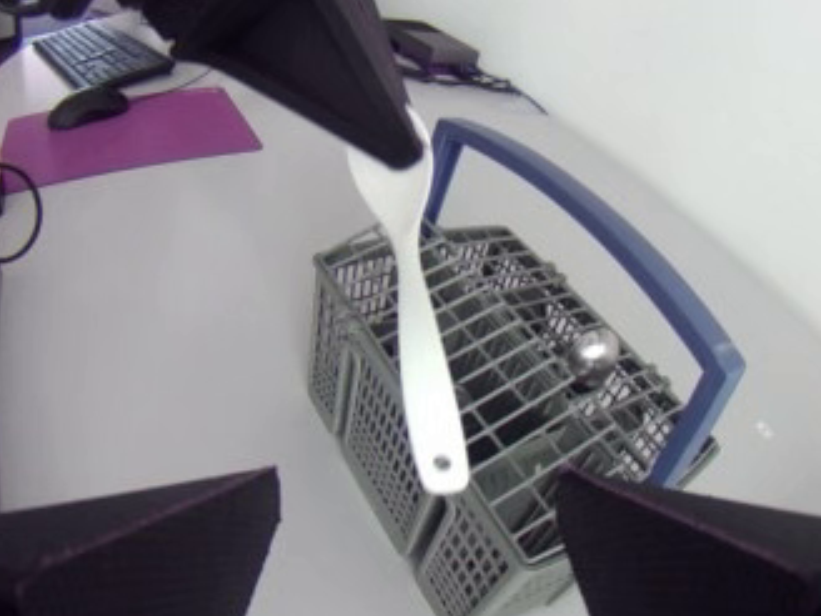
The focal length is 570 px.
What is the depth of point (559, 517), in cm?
10.5
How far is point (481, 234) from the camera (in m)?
0.387
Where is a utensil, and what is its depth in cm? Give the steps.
Location: (394, 189)
Edge pixels: (392, 170), (445, 491)
Size in the image = sqrt((445 - 392)**2 + (491 - 170)**2) = 325 px
True size ~ 10.7 cm
Depth = focal length * true size / size in the image = 570 * 10.7 / 325 = 18.8 cm
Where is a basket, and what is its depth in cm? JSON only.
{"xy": [544, 424], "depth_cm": 26.2}
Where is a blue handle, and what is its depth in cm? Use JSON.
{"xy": [702, 334], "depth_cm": 19.5}
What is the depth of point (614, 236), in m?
0.222
